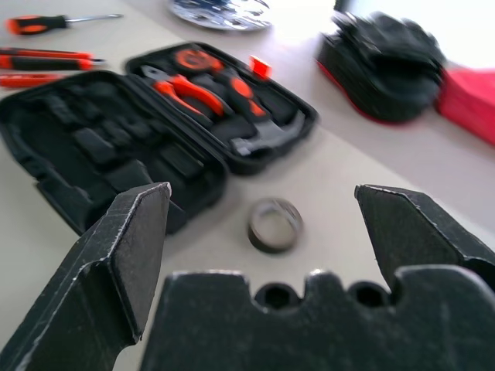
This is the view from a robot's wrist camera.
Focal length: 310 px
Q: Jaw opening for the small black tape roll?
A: 4.9 cm
